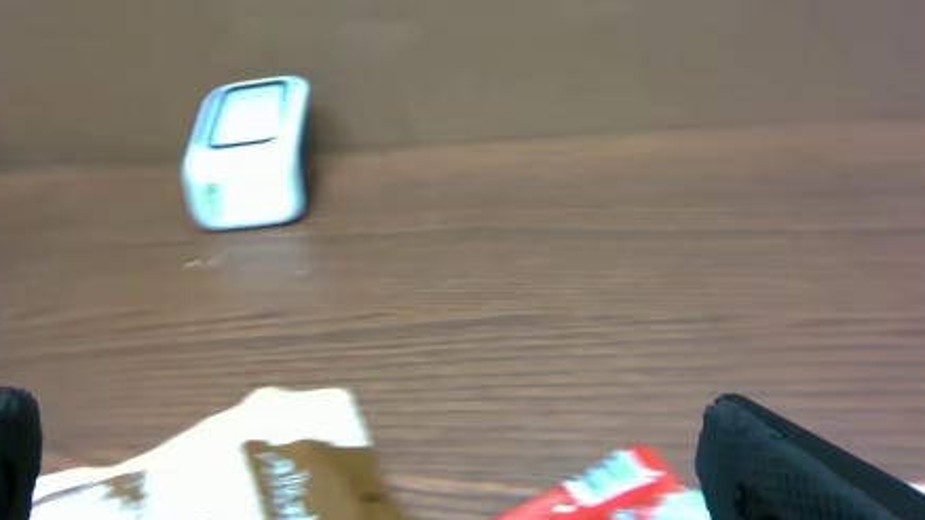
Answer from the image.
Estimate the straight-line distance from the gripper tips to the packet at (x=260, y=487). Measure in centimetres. I estimate 21.4 centimetres.
